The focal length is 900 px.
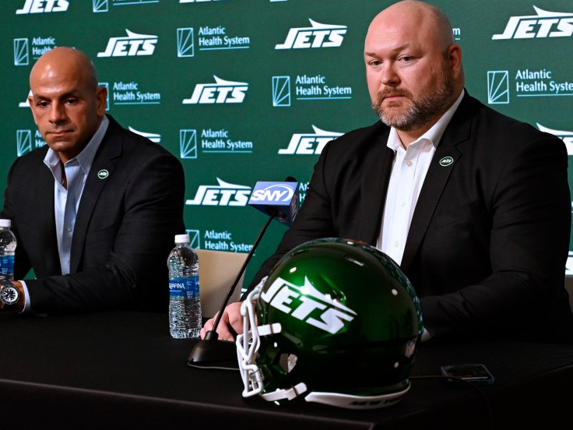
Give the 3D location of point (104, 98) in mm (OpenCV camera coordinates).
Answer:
(-611, -391, 2994)

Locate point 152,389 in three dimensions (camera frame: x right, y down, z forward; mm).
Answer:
(-227, 296, 1521)

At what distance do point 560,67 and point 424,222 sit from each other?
1811 millimetres

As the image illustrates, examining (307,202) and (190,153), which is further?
(190,153)

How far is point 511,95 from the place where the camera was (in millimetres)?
3923

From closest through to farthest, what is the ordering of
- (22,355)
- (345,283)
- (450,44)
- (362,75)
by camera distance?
(345,283)
(22,355)
(450,44)
(362,75)

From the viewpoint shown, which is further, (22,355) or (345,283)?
(22,355)

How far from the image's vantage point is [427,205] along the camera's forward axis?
233 centimetres

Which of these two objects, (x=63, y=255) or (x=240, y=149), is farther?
(x=240, y=149)

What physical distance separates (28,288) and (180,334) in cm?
56

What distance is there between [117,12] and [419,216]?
295cm

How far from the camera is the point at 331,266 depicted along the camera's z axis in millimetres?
1378

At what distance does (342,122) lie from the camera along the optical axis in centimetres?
429

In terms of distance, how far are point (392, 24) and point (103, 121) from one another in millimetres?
1063

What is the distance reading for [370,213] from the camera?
2456mm

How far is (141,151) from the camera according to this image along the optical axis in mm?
2858

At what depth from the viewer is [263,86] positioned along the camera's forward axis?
14.6 ft

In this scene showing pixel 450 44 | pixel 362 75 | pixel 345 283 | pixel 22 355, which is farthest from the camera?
pixel 362 75

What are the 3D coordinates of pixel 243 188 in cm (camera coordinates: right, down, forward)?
(-22, -13, 453)

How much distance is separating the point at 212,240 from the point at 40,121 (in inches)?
72.0

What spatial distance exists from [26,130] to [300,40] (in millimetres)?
1717

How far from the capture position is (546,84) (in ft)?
12.6

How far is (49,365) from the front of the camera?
1715 mm
